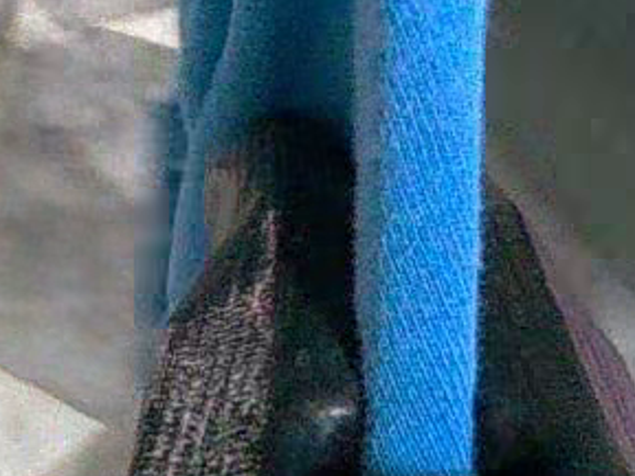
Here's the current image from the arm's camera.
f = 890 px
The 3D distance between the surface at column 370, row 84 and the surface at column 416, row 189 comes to 8 mm.
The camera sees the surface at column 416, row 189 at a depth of 58 mm.
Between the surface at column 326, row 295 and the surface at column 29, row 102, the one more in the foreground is the surface at column 326, row 295.
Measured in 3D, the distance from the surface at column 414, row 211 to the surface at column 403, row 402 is 12 mm.
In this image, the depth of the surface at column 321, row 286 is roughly 63 mm.
